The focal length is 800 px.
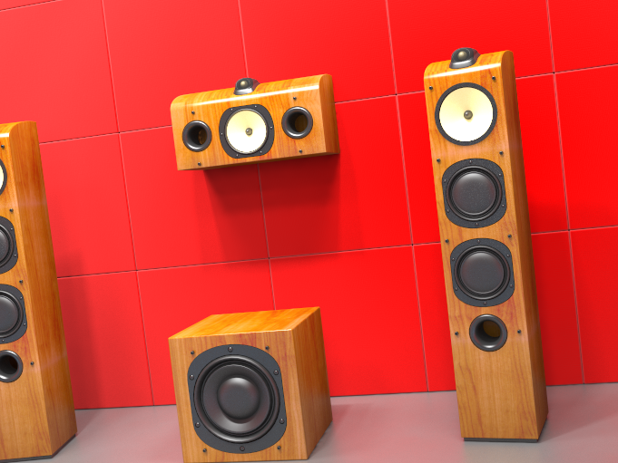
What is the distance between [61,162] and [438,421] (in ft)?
5.33

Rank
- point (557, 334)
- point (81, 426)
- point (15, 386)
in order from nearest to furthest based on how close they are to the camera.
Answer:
point (15, 386) → point (557, 334) → point (81, 426)

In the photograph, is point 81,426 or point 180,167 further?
point 81,426

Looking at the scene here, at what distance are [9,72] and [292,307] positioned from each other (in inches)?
53.4

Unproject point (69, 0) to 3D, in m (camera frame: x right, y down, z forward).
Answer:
(-0.86, -0.83, 2.88)

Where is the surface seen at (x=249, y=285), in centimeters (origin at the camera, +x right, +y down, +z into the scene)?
(-21, 19, 282)

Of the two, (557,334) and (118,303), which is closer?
(557,334)

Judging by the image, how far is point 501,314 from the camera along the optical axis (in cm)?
210

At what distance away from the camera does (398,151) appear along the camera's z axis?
8.72ft

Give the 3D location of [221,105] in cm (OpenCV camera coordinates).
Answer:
(-28, -40, 254)

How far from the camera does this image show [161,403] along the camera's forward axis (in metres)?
2.93

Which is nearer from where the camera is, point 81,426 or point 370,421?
point 370,421

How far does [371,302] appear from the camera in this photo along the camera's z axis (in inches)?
107

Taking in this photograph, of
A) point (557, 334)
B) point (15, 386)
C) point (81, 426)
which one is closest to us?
point (15, 386)

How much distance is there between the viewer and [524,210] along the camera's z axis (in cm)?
219

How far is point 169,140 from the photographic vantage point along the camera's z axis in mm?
2838

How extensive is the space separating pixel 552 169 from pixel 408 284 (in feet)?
1.94

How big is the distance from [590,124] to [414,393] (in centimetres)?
104

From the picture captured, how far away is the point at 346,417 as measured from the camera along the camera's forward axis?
253cm

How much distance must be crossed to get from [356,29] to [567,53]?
0.68m

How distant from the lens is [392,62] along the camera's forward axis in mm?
2641

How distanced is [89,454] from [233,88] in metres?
1.23

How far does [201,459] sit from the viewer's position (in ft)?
7.36
